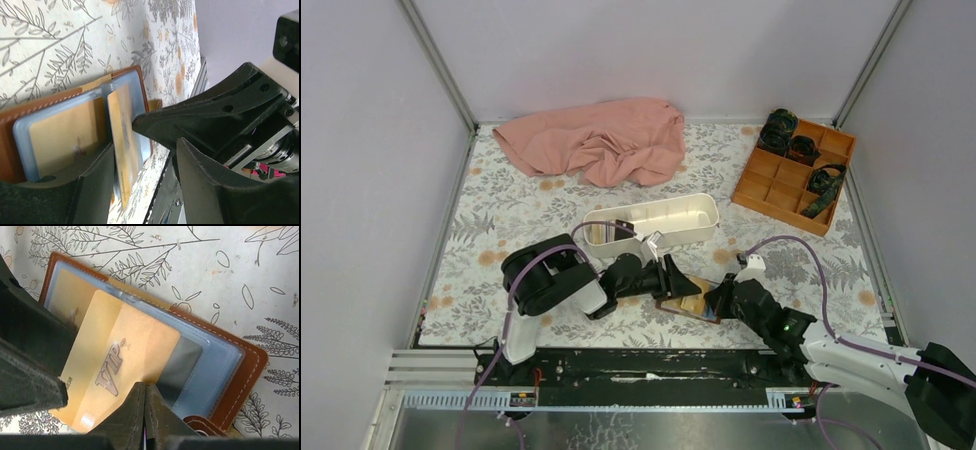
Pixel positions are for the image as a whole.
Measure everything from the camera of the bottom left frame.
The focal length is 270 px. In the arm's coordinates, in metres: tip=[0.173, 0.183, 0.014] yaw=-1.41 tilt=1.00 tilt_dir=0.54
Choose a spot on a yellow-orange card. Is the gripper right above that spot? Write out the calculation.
Yellow-orange card: at (123, 360)
Spot straight below the gripper: (157, 388)
Offset right in the picture ≈ -0.014 m
Offset up in the picture ≈ 0.016 m
Picture right, in the arm's axes = (cos(yaw), sin(yaw)) = (cos(-1.41), sin(-1.41)) = (0.160, -0.987)
Picture up, in the arm's axes = (-sin(yaw), cos(yaw)) = (0.987, 0.160)
Move = offset right × picture right + offset up × picture up = -0.014 × (0.160, -0.987) + 0.016 × (0.987, 0.160) = (0.014, 0.016) m
Target = tip + move = (0.173, 0.183) + (0.014, 0.016) = (0.187, 0.199) m
Length of the move = √(0.014² + 0.016²) = 0.021 m
Lined up (within 0.02 m)? 0.021 ≥ 0.02, so no
